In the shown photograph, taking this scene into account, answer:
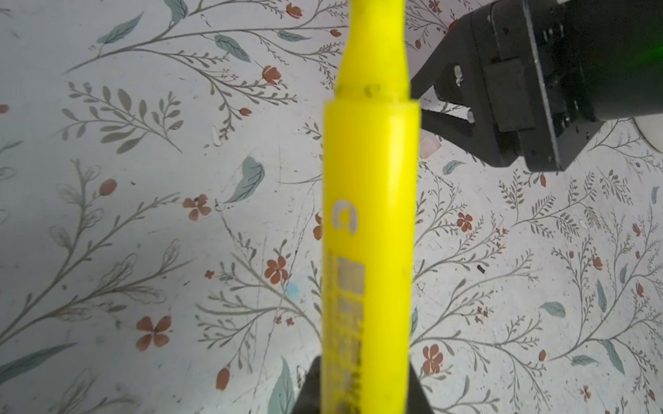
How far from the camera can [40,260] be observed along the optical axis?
15.7 centimetres

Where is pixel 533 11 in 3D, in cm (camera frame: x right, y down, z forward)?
(7.5, -6.8, 11.7)

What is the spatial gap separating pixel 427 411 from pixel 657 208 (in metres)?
0.427

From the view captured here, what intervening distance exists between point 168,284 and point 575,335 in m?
0.277

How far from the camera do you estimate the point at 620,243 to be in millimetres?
302

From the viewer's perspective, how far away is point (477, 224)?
0.245m

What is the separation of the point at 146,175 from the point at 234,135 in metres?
0.046

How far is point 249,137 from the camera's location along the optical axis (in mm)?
201

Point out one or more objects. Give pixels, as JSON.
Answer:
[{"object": "yellow pen", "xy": [372, 191]}]

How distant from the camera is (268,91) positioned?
21.2cm

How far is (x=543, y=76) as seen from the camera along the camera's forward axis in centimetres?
12.4

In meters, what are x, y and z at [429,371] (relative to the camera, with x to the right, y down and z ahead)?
(0.058, 0.089, 0.206)

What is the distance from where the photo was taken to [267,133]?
0.673ft

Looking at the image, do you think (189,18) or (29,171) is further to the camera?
(189,18)

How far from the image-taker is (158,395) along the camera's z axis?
161 millimetres

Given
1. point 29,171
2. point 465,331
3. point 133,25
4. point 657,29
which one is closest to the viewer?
point 657,29

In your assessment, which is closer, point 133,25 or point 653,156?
point 133,25

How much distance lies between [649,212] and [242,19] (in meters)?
0.423
